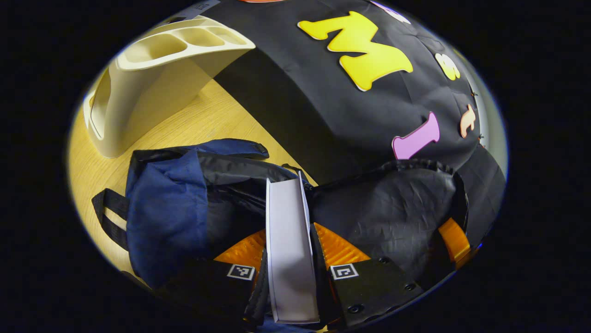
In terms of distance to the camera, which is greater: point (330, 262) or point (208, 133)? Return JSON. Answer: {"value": "point (208, 133)"}
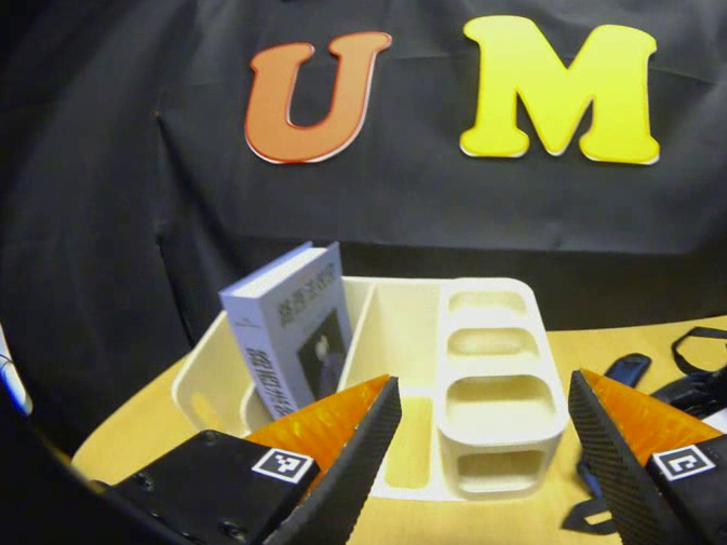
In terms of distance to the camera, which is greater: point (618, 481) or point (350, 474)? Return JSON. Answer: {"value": "point (350, 474)"}
